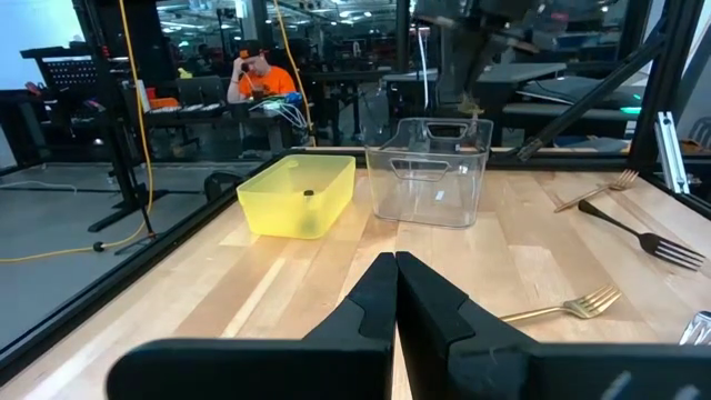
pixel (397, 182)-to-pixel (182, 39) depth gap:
9 ft
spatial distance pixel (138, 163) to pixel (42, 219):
3 ft
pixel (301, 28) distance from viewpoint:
10 ft
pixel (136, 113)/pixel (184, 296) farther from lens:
pixel (136, 113)
